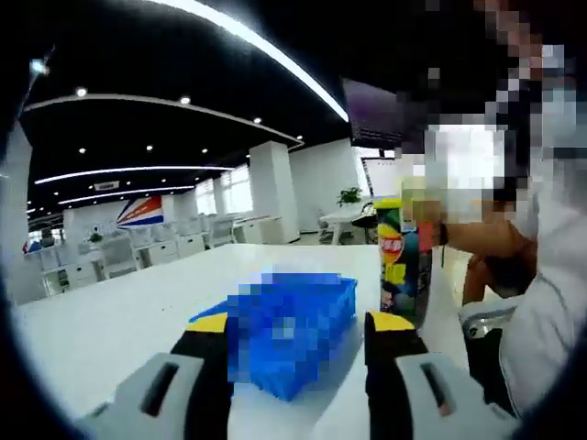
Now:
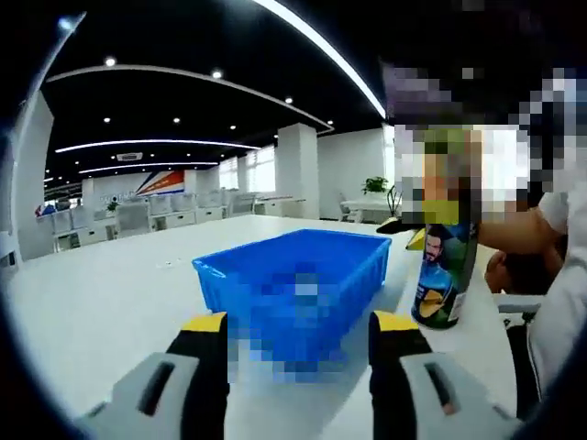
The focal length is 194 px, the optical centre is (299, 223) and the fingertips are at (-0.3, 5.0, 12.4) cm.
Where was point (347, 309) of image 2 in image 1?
[323, 344]
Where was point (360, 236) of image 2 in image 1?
[331, 280]
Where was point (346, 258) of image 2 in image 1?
[320, 298]
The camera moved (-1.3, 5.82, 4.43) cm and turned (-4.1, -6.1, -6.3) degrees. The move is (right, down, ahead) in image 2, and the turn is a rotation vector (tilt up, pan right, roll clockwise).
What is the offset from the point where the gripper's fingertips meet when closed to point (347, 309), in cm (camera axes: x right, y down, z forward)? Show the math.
In image 1: (323, 344)
Lens distortion: too large to triangulate
Depth by eye ≈ 15.9 cm
Right of the camera ≈ 4.3 cm
Down from the camera ≈ 7.8 cm
From the fingertips = (right, down, depth) - fingertips = (4.3, 7.8, 15.9) - (-0.3, 5.0, 12.4) = (4.6, 2.8, 3.5) cm
Between the fingers? no
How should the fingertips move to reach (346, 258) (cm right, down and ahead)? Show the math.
In image 1: (320, 298)
Lens distortion: too large to triangulate
Depth by eye ≈ 31.3 cm
Right of the camera ≈ 7.8 cm
Down from the camera ≈ 6.0 cm
From the fingertips = (right, down, depth) - fingertips = (7.8, 6.0, 31.3) - (-0.3, 5.0, 12.4) = (8.1, 1.0, 18.9) cm
Between the fingers? no
